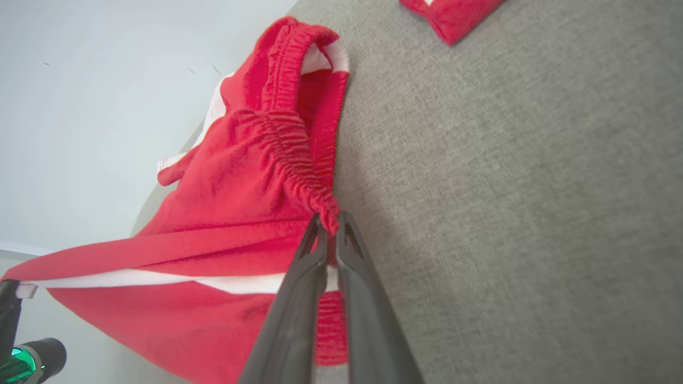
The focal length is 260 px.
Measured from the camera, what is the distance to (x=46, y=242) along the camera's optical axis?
0.704 meters

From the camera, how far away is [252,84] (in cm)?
15.1

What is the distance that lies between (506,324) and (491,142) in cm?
6.6

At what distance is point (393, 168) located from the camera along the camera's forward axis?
0.436 ft

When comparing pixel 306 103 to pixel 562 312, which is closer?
pixel 562 312

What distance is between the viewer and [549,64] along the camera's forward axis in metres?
0.091

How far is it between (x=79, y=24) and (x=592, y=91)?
64.6 cm

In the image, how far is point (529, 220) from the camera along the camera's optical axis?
0.085 meters

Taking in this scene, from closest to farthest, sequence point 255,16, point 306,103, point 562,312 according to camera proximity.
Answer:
point 562,312
point 306,103
point 255,16

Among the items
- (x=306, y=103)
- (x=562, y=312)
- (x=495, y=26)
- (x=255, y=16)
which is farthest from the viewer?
(x=255, y=16)

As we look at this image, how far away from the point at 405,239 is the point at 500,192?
42mm

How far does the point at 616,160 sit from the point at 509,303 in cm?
5.3

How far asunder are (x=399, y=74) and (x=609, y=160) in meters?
0.104

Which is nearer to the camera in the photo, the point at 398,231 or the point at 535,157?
the point at 535,157

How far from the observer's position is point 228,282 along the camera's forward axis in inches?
5.64

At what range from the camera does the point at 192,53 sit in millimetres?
456

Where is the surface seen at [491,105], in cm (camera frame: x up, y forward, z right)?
(4.3, 10.3, 6.1)

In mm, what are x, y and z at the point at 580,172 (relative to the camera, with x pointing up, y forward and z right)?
(12, 77, 74)

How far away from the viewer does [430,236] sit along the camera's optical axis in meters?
0.109

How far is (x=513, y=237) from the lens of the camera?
0.284ft

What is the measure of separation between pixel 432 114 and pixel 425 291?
3.21 inches

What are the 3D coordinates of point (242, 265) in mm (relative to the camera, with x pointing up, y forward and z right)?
(-28, 139, -52)
